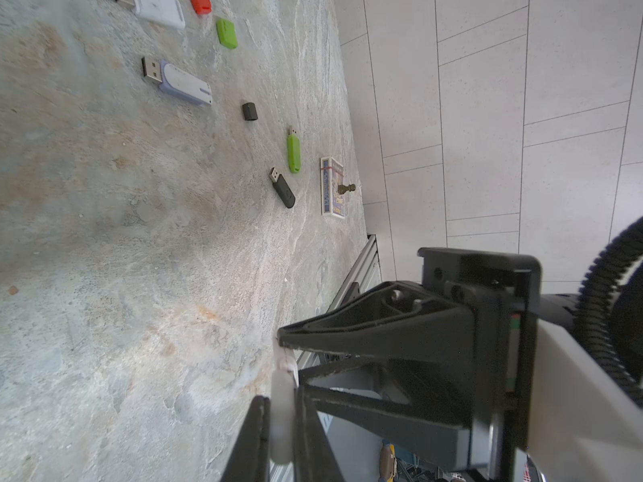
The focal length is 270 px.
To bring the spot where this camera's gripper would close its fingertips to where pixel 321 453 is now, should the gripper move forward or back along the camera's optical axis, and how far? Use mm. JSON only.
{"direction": "back", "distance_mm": 29}

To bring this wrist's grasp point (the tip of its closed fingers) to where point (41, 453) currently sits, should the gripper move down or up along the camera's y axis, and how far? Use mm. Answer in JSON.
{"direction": "down", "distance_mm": 42}

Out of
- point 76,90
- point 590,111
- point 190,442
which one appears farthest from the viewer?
point 590,111

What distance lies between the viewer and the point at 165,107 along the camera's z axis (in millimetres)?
184

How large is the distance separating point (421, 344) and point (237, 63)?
0.918 ft

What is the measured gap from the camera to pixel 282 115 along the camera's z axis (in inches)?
13.24

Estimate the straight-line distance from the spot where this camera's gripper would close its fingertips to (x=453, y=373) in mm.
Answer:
78

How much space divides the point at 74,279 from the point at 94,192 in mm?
47

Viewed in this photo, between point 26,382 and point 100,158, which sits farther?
point 100,158

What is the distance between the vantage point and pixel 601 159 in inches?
22.10

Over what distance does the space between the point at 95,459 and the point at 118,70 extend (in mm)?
215

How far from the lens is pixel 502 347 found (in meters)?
0.120

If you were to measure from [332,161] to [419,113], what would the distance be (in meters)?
0.291

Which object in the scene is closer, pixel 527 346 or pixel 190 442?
pixel 527 346

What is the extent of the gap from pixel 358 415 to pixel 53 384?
150 millimetres

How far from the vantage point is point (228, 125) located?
0.805 ft

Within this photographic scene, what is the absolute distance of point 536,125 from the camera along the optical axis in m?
0.566

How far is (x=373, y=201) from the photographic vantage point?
70.4 centimetres

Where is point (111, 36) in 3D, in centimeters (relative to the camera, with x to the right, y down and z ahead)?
(-12.7, -11.6, 15.2)

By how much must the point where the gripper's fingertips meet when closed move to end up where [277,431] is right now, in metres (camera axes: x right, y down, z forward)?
(0.000, -0.001, -0.015)

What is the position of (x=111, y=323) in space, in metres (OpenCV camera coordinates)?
(-0.124, 0.046, 0.141)

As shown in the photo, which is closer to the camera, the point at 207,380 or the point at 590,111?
the point at 207,380

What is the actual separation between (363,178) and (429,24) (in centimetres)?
28.9

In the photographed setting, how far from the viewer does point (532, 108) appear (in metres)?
0.559

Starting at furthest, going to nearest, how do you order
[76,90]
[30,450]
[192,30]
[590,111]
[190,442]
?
[590,111] > [192,30] > [190,442] > [76,90] > [30,450]

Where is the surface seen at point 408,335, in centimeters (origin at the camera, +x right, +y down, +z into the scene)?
(3.6, 3.8, 12.0)

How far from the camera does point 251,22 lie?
0.287 meters
